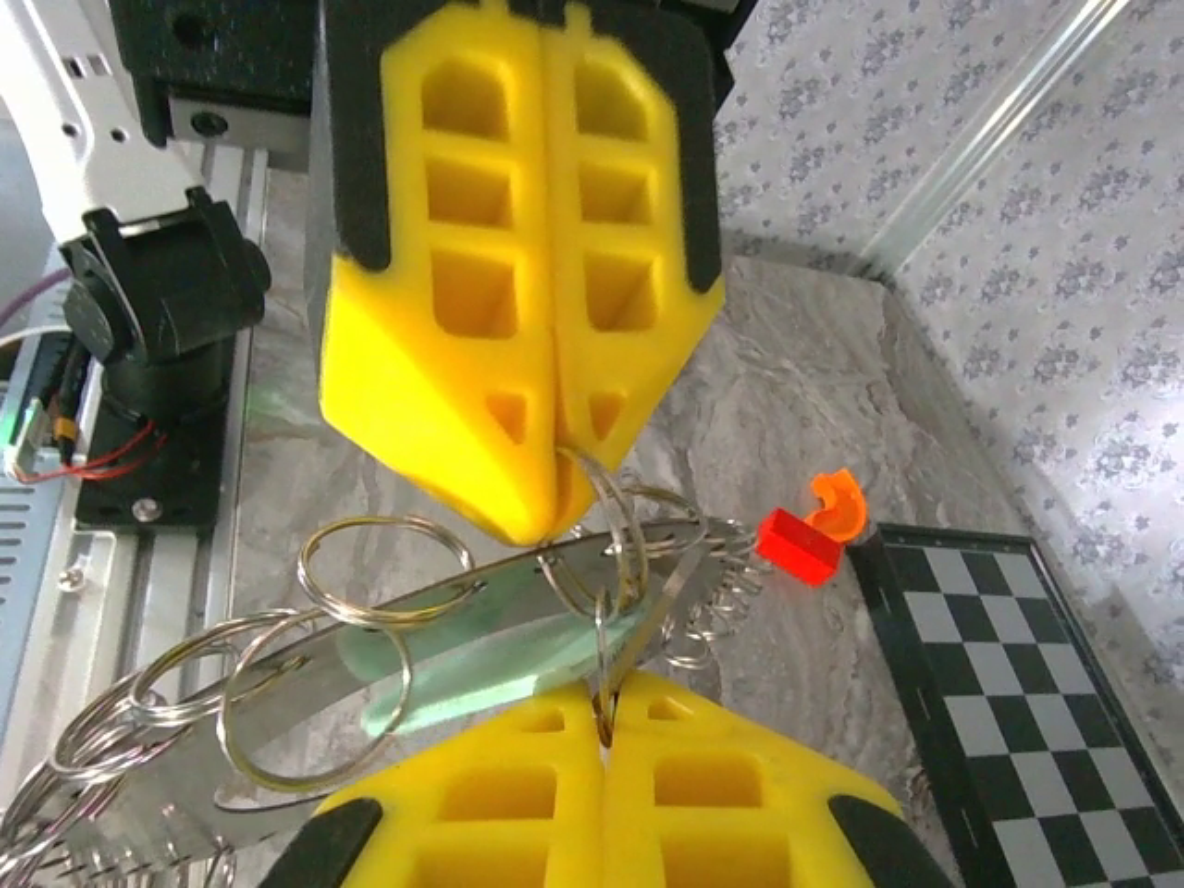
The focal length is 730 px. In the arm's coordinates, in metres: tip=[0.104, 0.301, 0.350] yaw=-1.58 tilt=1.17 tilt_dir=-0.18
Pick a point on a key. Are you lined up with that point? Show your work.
Key: pixel (485, 678)
Where the gripper would land if lowered straight down: below the image
Gap right in the image ≈ -0.013 m
Gap up in the image ≈ 0.009 m
Image right, in the arm's axes = (cos(yaw), sin(yaw)) = (cos(-1.58), sin(-1.58)) = (-0.009, -1.000)
Image up, in the arm's axes = (-sin(yaw), cos(yaw)) = (1.000, -0.009)
Move = gap right × image right + gap up × image up = -0.013 × (-0.009, -1.000) + 0.009 × (1.000, -0.009) = (0.009, 0.013) m
New position = tip + move = (0.104, 0.301) + (0.009, 0.013) = (0.113, 0.314) m
Length of the move = √(0.009² + 0.013²) = 0.016 m
Lined up (within 0.02 m)? 0.016 < 0.02, so yes
